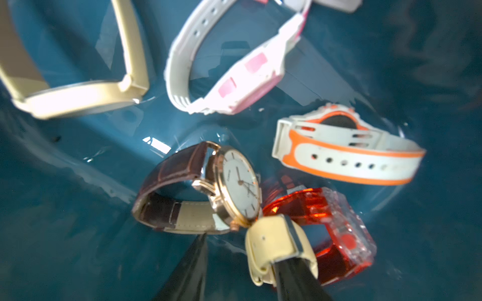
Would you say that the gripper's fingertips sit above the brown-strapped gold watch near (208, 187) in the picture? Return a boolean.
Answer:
False
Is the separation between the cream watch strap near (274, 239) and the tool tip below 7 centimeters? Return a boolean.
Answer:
True
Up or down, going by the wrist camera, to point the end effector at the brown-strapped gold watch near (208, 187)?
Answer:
Up
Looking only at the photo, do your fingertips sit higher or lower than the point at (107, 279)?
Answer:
Higher
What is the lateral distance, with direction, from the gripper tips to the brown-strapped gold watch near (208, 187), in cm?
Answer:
Left by 1.3 centimeters
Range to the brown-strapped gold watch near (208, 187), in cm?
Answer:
Around 7.2 centimeters
